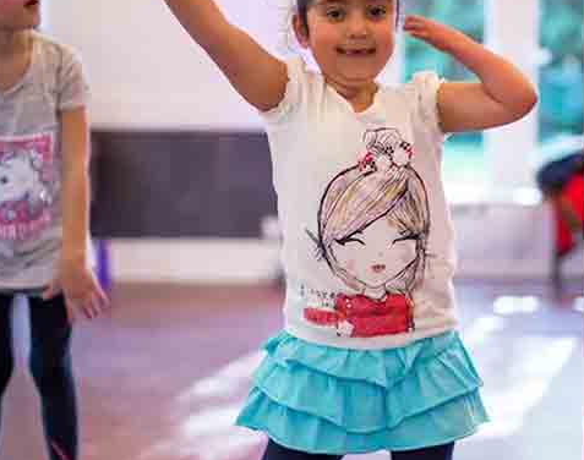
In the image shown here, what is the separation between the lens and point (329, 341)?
6.72 ft

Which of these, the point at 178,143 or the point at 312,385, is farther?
the point at 178,143

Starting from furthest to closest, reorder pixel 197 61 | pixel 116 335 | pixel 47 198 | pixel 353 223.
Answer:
1. pixel 197 61
2. pixel 116 335
3. pixel 47 198
4. pixel 353 223

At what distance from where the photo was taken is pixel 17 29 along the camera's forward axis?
269cm

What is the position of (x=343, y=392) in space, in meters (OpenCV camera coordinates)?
(0.07, 0.22, 2.02)

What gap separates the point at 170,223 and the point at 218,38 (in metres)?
5.59

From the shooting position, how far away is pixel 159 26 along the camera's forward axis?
7.43 m

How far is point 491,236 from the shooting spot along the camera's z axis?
7.49 m

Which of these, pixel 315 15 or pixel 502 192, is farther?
pixel 502 192

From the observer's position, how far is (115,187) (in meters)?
7.39

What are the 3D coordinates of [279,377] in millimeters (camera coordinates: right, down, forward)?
(-17, 208, 2075)

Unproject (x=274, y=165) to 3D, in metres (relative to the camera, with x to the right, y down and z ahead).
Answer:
(-0.02, -0.09, 2.13)

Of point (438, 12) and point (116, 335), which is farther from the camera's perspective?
point (438, 12)

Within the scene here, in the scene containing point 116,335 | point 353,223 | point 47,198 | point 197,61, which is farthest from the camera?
point 197,61

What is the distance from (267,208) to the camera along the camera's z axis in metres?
7.44

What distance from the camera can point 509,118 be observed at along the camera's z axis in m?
2.03

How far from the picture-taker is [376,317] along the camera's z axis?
6.68 ft

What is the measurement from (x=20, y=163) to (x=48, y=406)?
1.57 ft

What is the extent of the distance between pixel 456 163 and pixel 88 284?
5464mm

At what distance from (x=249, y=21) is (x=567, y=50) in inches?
69.4

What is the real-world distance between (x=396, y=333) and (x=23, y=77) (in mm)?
1016

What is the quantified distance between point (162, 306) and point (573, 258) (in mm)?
2192

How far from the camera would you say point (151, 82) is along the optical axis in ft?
24.4
